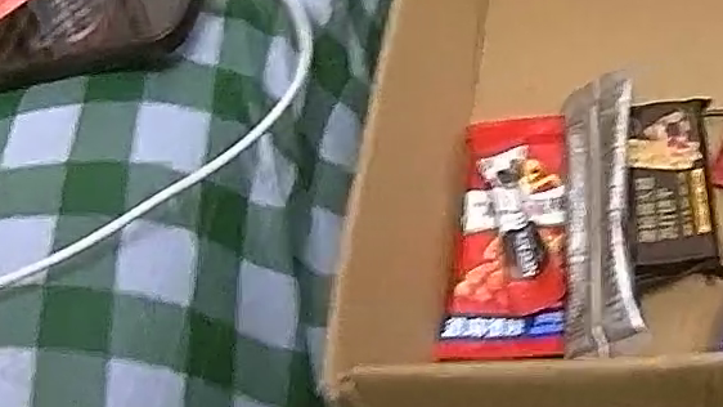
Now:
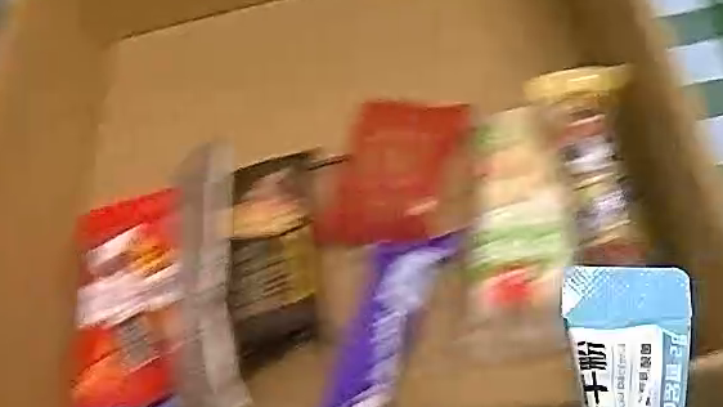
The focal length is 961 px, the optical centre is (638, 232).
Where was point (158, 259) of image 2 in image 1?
[548, 178]
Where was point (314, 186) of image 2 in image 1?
[706, 132]
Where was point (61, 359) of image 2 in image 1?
[445, 257]
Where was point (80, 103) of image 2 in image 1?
[466, 23]
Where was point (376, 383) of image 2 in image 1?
out of view
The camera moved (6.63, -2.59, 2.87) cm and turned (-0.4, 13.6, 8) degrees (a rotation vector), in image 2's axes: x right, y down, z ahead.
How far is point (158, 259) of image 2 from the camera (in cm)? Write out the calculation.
Match in image 1: (548, 178)
Lens distortion: too large to triangulate
Estimated depth ≈ 39.0 cm
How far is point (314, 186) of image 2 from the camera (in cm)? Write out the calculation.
Match in image 1: (706, 132)
Lens distortion: too large to triangulate
Estimated depth ≈ 42.7 cm
